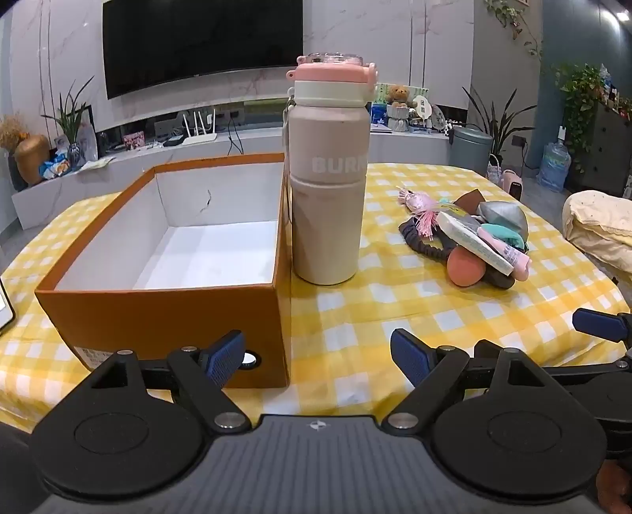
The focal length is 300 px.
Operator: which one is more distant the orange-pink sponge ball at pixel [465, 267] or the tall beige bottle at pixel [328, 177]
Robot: The orange-pink sponge ball, by depth.
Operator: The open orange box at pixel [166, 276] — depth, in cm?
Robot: About 34.5 centimetres from the camera.
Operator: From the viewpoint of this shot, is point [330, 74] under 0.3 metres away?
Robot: yes
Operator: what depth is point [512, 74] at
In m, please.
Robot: 1.488 metres or so.
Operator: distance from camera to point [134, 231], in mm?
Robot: Somewhere near 333 millimetres.
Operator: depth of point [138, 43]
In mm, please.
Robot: The camera is 1062 millimetres from point [138, 43].
